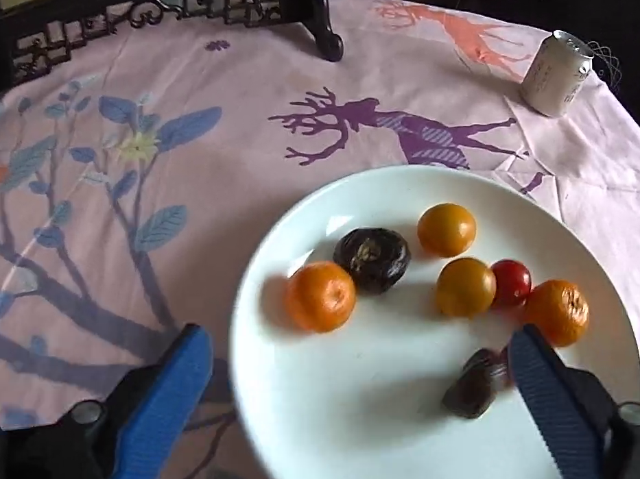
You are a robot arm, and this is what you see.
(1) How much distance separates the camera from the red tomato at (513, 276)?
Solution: The camera is separated from the red tomato at (513, 276) by 9.7 in.
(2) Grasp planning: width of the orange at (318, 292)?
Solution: Measured across, the orange at (318, 292) comes to 1.5 in.
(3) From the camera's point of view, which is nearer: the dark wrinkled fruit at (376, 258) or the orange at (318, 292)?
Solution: Of the dark wrinkled fruit at (376, 258) and the orange at (318, 292), the camera is closer to the orange.
